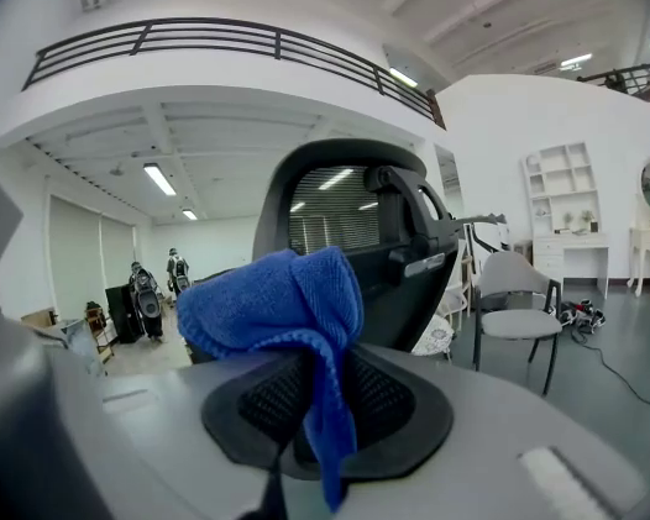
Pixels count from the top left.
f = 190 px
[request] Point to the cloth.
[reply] (281,299)
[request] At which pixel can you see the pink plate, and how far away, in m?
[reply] Pink plate not found
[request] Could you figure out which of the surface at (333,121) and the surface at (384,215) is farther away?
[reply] The surface at (333,121)
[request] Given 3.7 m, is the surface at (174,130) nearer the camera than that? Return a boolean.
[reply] True
